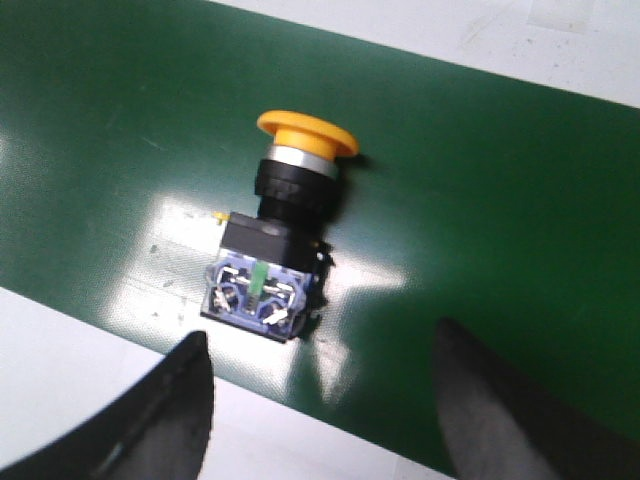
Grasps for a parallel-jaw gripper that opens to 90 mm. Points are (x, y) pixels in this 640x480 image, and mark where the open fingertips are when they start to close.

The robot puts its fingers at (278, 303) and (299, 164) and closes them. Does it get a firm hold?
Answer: No

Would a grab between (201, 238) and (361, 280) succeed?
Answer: Yes

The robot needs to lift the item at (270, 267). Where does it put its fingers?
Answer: [[224, 214], [357, 251]]

